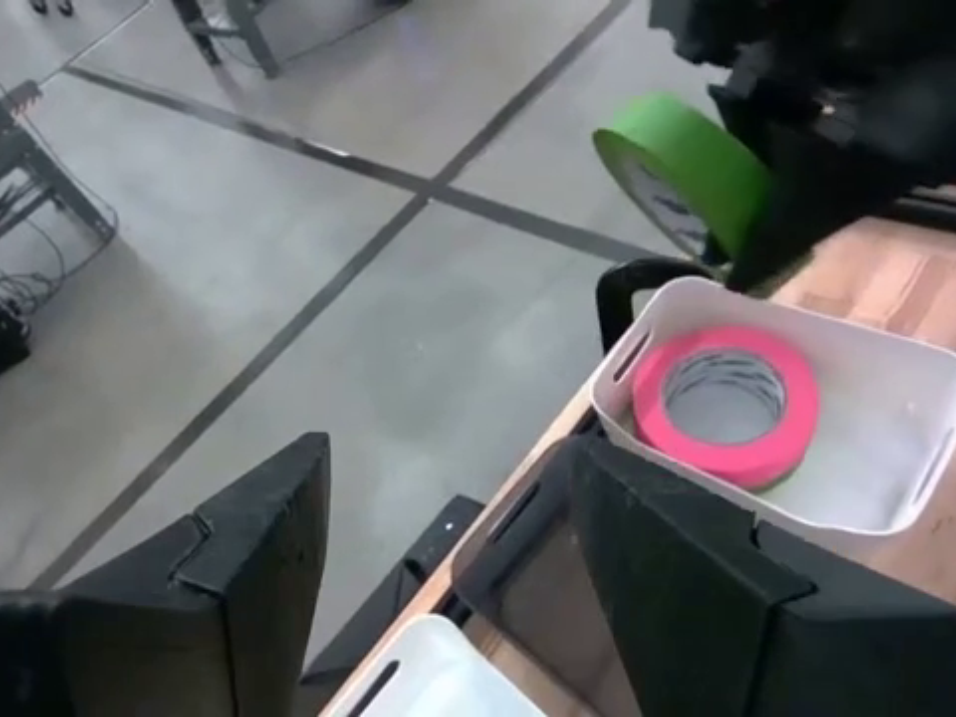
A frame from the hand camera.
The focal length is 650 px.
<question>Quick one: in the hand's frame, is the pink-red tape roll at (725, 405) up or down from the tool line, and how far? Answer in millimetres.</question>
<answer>It's 139 millimetres down in the gripper's frame.</answer>
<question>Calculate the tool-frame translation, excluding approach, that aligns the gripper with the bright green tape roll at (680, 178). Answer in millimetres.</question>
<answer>You'd move 110 millimetres right and 37 millimetres up.</answer>
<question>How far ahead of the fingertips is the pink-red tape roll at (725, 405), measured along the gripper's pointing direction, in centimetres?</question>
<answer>Estimated 34.9 centimetres.</answer>
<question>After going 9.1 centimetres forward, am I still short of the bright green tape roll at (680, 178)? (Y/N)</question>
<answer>Y.</answer>
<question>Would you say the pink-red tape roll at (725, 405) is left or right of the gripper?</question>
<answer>Should be right.</answer>
